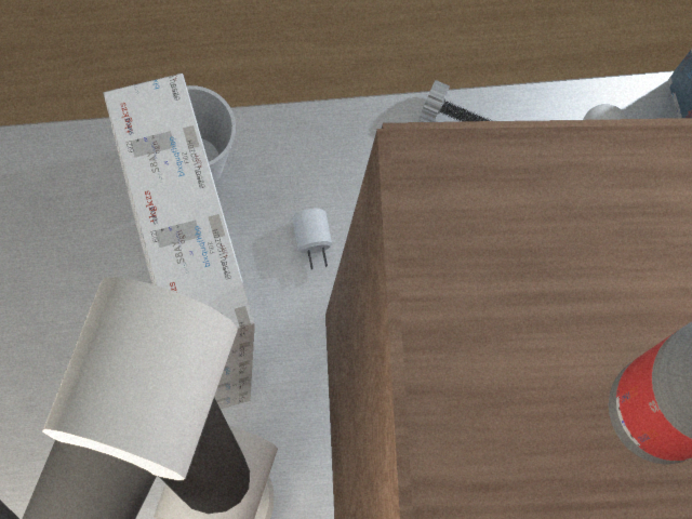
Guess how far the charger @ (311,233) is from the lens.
around 44 in
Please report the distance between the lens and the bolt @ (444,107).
around 46 in
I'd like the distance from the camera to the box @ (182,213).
around 33 in
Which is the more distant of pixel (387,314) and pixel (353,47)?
pixel (353,47)
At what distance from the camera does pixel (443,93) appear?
around 46 in
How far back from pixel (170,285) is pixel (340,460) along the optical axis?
around 7 in
